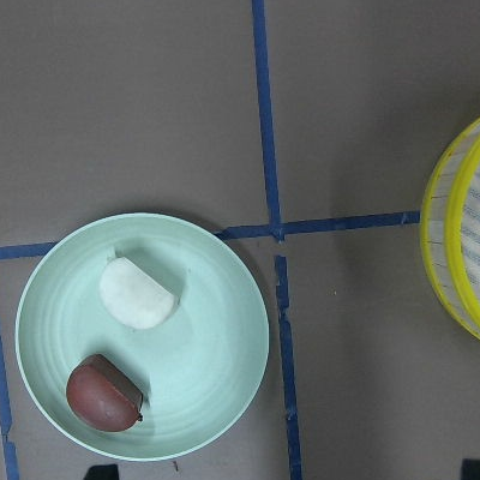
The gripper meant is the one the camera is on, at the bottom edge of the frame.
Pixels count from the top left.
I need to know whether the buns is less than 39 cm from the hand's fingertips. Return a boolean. true
